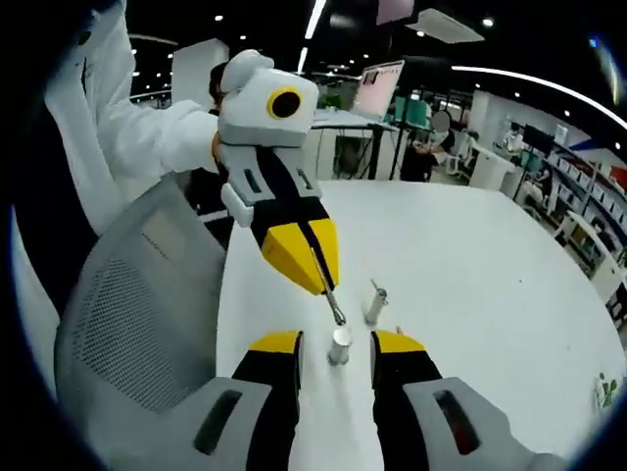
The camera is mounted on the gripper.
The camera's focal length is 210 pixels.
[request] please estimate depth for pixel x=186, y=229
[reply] Pixel x=186, y=229 sits about 27.1 centimeters away.
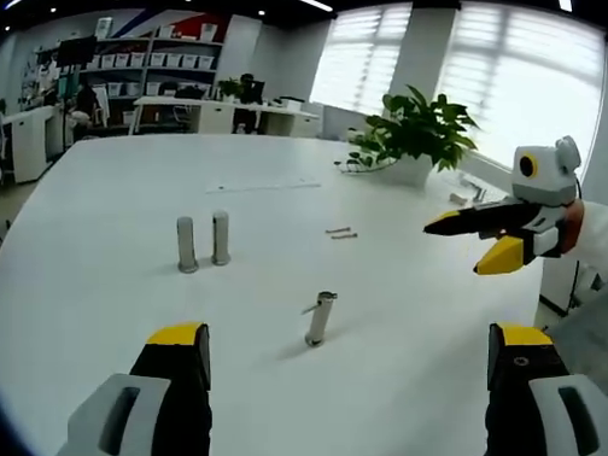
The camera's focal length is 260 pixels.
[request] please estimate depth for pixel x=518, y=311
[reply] Pixel x=518, y=311 sits about 29.9 centimeters away.
